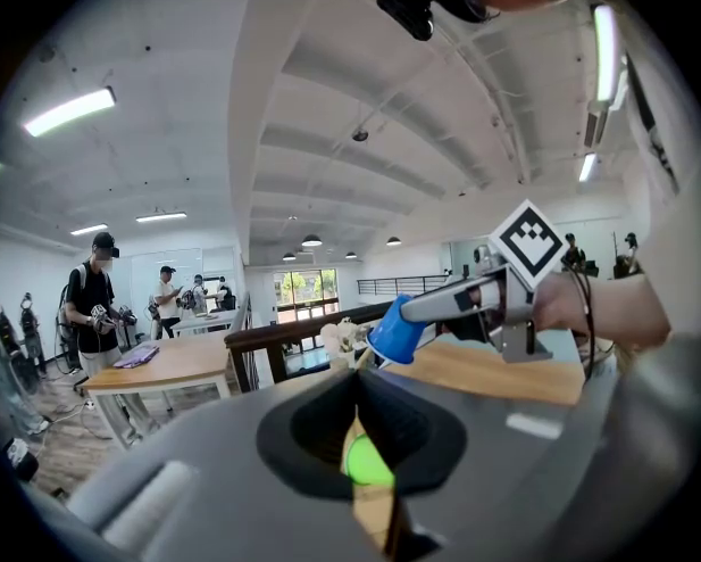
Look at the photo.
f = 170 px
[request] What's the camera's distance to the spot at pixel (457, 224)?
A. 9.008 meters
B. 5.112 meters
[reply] B. 5.112 meters
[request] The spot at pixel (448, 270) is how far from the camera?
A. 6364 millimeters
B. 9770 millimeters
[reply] A. 6364 millimeters
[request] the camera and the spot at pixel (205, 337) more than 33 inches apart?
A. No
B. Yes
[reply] B. Yes
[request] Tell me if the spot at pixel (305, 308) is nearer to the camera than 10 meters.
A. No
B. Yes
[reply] B. Yes
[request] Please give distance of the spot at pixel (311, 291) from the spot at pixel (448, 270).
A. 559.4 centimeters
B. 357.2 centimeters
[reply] A. 559.4 centimeters
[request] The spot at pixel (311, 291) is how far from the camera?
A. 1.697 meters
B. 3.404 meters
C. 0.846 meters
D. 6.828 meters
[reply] D. 6.828 meters
